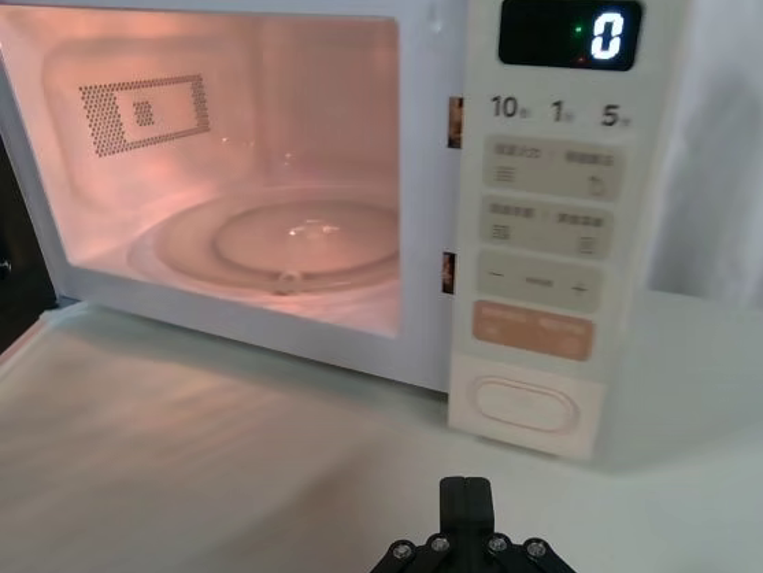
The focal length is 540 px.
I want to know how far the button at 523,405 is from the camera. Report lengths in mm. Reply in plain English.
From the lens, the button at 523,405 is about 285mm away.
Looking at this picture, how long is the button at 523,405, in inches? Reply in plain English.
The longest side of the button at 523,405 is approximately 2.2in.
